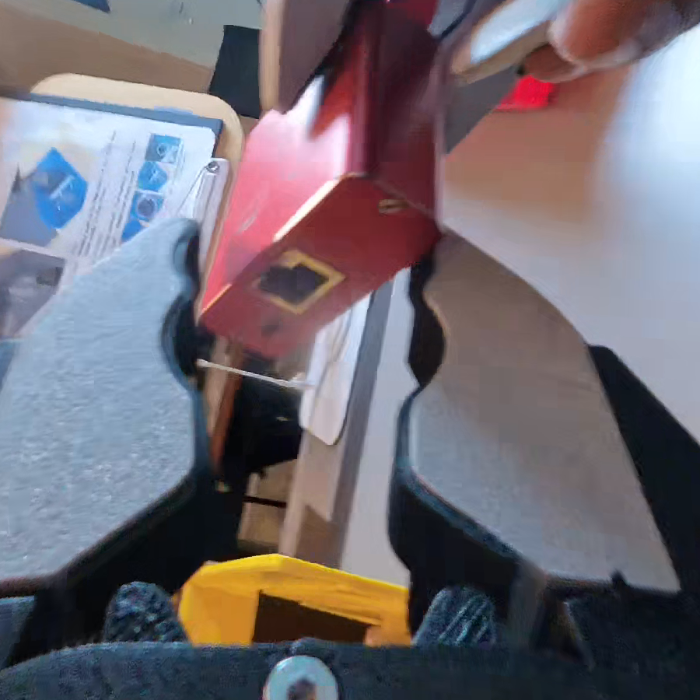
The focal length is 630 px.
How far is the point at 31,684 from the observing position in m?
0.053

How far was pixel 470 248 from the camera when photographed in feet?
0.376

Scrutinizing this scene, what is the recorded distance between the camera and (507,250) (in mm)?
335

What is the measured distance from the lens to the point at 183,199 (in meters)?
0.543

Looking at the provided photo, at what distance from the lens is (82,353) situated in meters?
0.088

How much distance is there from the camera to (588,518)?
73mm

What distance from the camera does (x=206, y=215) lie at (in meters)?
0.531

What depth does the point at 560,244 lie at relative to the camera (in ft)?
0.947

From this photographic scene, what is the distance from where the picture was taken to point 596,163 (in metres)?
0.275
